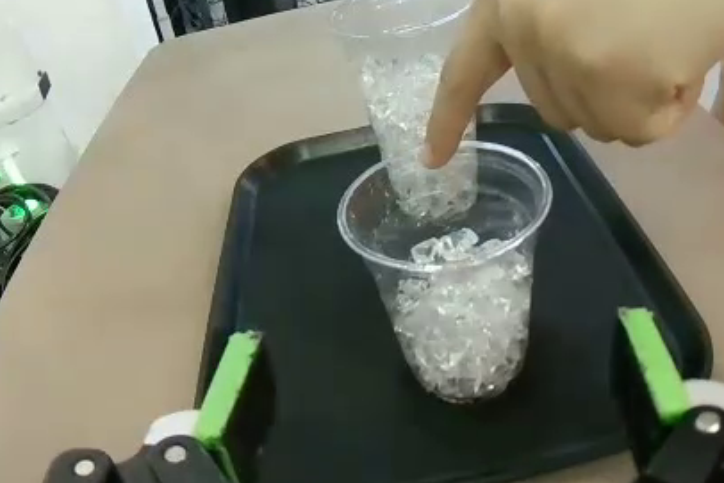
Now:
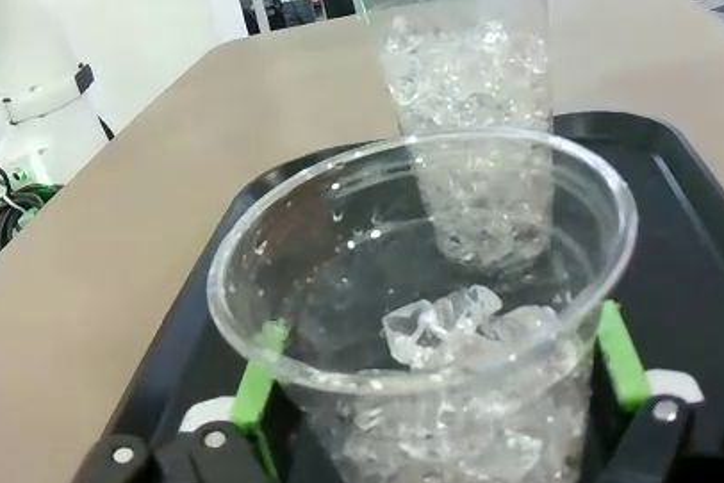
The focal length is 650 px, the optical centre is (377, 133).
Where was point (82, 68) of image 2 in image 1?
[42, 76]
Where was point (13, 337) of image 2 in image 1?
[80, 313]
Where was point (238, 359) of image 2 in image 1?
[279, 300]
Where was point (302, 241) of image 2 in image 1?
[365, 214]
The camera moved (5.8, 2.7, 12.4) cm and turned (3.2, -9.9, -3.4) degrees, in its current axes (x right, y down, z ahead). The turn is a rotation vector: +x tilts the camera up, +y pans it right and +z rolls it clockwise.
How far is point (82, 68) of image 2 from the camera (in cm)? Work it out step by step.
Match in image 1: (42, 76)
Lens distortion: too large to triangulate
Depth: about 74.5 cm
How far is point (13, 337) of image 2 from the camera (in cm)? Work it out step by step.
Match in image 1: (80, 313)
Lens distortion: too large to triangulate
Depth: about 30.4 cm
